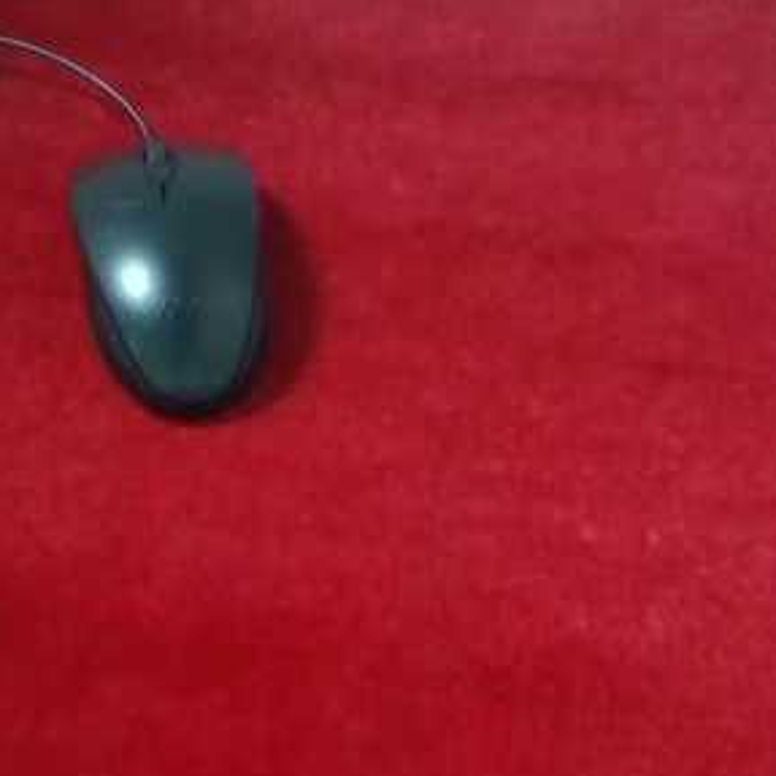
The mouse at (168, 217) has a width of 1.9 inches.
From where the picture was taken, the mouse at (168, 217) is about 19.1 inches away.
